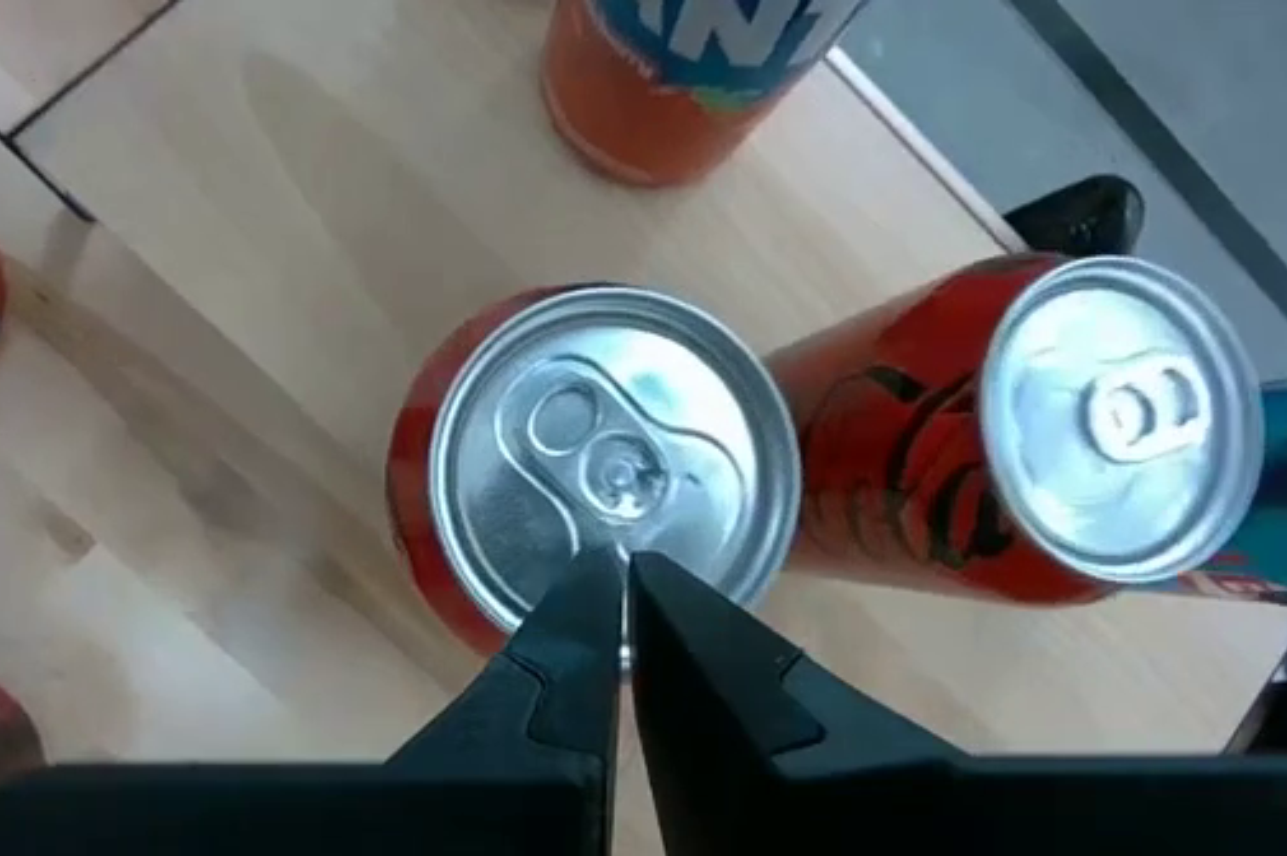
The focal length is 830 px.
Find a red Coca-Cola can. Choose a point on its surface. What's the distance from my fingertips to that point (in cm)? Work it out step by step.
Where the fingertips would meet: at (641, 594), depth ≈ 10.9 cm
Red Coca-Cola can: at (1028, 406), depth ≈ 13.2 cm
Ahead = object depth - fingertip depth = 13.2 - 10.9 = 2.3 cm
Right of the fingertips ≈ 6.4 cm
Down from the fingertips ≈ -2.6 cm
Distance = √(ahead² + right² + down²) = √(2.3² + 6.4² + (-2.6)²) = 7.3 cm
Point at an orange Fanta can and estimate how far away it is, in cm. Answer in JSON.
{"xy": [671, 72], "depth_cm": 18.4}
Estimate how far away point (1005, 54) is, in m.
1.34
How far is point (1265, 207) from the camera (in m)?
1.42
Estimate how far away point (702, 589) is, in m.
0.09
